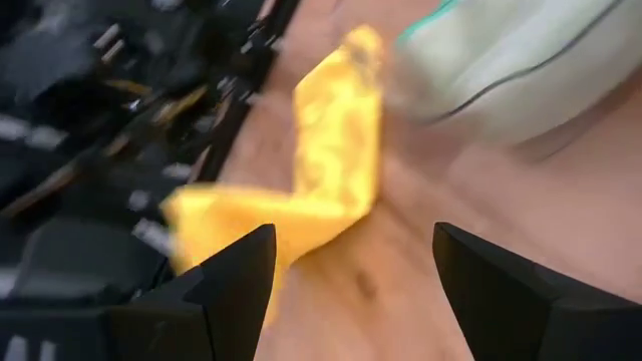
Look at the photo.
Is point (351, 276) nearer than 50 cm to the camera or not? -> yes
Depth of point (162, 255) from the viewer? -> about 77.3 cm
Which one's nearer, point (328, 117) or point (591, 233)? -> point (591, 233)
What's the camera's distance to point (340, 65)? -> about 38.7 cm
